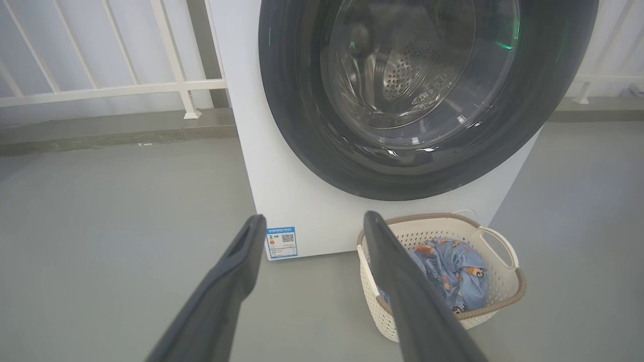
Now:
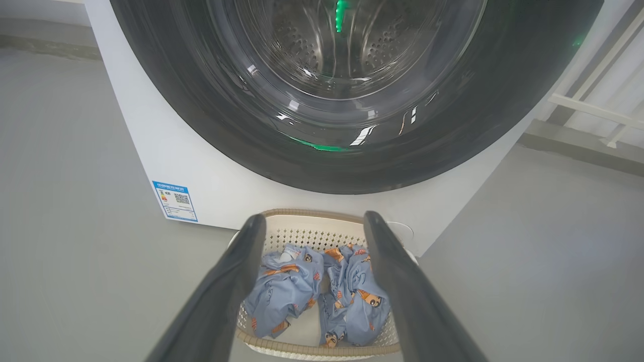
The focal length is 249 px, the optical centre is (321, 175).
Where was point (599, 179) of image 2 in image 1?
[584, 134]
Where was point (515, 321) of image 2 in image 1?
[573, 263]
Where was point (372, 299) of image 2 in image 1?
[477, 272]
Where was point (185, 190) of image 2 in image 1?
[292, 229]
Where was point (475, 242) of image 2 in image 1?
[514, 212]
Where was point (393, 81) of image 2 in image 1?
[447, 104]
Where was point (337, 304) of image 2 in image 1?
[446, 286]
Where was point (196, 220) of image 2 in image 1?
[296, 254]
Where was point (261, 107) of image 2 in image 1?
[362, 146]
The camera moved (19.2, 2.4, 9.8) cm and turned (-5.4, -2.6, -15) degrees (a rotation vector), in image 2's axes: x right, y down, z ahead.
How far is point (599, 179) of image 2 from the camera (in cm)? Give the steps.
Same point in image 1: (584, 134)
Lens distortion: too large to triangulate
Estimated depth ~ 109.1 cm
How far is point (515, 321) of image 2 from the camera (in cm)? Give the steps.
Same point in image 1: (573, 263)
Lens distortion: too large to triangulate
Estimated depth ~ 51.7 cm
